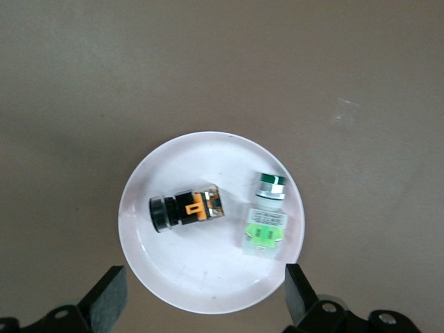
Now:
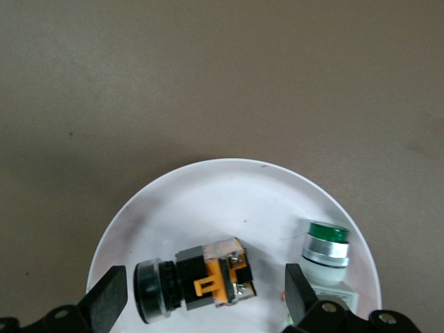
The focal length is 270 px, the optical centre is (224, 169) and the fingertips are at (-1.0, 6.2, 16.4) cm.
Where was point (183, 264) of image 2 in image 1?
[179, 196]
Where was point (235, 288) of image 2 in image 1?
[211, 211]
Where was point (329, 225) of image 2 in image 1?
[274, 175]
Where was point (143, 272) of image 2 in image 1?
[154, 203]
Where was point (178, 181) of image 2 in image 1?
[176, 146]
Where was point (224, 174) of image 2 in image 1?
[206, 142]
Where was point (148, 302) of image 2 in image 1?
[158, 219]
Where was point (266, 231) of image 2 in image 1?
[234, 180]
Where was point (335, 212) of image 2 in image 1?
[278, 167]
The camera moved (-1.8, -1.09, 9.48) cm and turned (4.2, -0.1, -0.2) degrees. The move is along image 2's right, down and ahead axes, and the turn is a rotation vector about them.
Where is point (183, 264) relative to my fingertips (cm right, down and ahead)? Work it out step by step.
In image 1: (179, 196)
Lens distortion: small
Corrected for the turn = (179, 196) rotated by (-4.2, 0.1, 0.2) degrees = (179, 216)
Shift in y = 216 − 264 = -48 px
Pixels from centre = 216 − 169 = 47 px
Depth = (focal length × move down − pixels from centre × move ahead) / shift = (270 × (-1.09) − 47 × 9.48) / (-48) = (-294.3 − 445.56) / (-48) = -739.86 / (-48) = 15.4 cm
Right of the camera = (x − centre x) × depth / focal length = (183 − 224) × 15.4 / 270 = -2.3 cm
Down from the camera = (y − centre y) × depth / focal length = (264 − 169) × 15.4 / 270 = 5.4 cm
Offset = (right, down, depth) − fingertips = (-2.3, 5.4, 15.4) − (-1.0, 6.2, 16.4) = (-1.3, -0.8, -1.0) cm
Is that point where the fingertips would close? yes
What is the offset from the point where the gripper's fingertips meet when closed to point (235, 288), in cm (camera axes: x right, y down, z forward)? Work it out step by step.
In image 1: (211, 211)
Lens distortion: small
Corrected for the turn = (211, 211) rotated by (-4.2, 0.1, 0.2) degrees = (211, 231)
Shift in y = 231 − 288 = -57 px
Pixels from centre = 231 − 169 = 62 px
Depth = (focal length × move down − pixels from centre × move ahead) / shift = (270 × (-1.09) − 62 × 9.48) / (-57) = (-294.3 − 587.76) / (-57) = -882.06 / (-57) = 15.5 cm
Right of the camera = (x − centre x) × depth / focal length = (235 − 224) × 15.5 / 270 = 0.6 cm
Down from the camera = (y − centre y) × depth / focal length = (288 − 169) × 15.5 / 270 = 6.8 cm
Offset = (right, down, depth) − fingertips = (0.6, 6.8, 15.5) − (-1.0, 6.2, 16.4) = (1.6, 0.6, -0.9) cm
Is that point where the fingertips would close? yes
